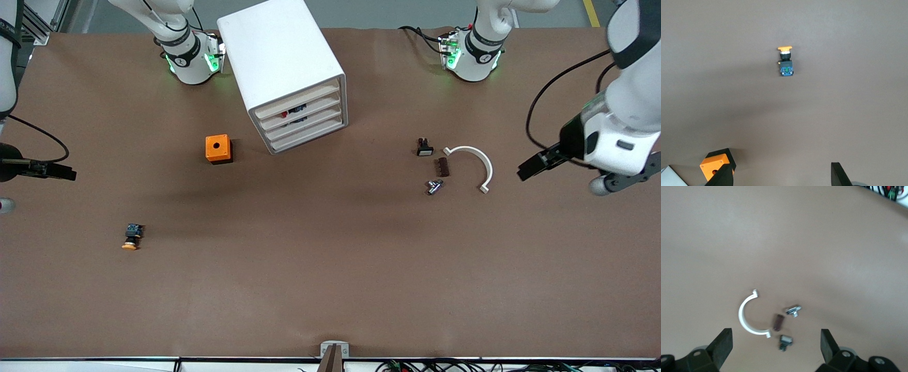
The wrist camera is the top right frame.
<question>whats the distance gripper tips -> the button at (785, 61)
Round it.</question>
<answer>The fingertips are 13 in from the button at (785, 61).</answer>
